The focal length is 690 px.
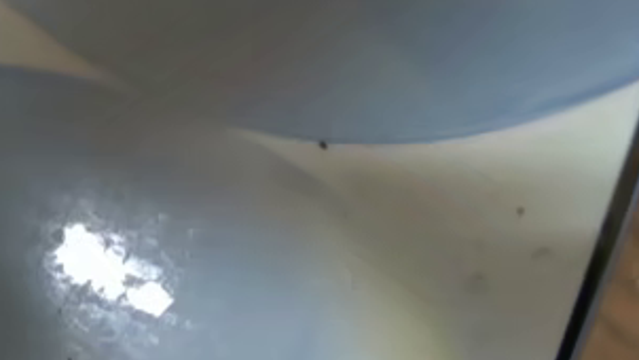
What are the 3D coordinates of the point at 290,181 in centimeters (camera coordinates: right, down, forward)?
(-0.3, 0.0, 6.2)

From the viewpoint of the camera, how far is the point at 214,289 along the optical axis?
6.6cm

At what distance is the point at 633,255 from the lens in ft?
0.264

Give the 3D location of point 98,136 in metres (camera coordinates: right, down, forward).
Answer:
(-0.019, -0.004, 0.058)

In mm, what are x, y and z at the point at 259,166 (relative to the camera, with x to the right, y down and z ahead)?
(-5, -1, 61)

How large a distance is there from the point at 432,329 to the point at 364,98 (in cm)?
2.5

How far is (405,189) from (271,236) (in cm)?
1.3

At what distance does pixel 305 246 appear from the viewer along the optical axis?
6.5cm

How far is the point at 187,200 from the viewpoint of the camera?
6.2cm

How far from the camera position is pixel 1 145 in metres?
0.058

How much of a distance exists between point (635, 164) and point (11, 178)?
0.055 meters

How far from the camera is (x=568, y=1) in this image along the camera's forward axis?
0.187ft

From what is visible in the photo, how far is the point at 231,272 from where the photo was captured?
65mm

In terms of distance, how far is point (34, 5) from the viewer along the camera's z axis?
53 mm

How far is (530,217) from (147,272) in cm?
3.6

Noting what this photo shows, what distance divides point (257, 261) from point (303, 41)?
0.069ft

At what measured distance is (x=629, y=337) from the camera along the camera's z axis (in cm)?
8.7

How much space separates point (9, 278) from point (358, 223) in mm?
34
